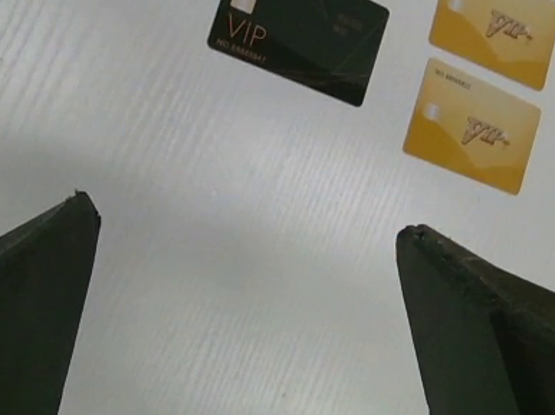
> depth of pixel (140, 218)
about 0.249 m
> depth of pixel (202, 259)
about 0.262 m
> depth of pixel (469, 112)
about 0.310 m
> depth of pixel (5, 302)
about 0.102 m
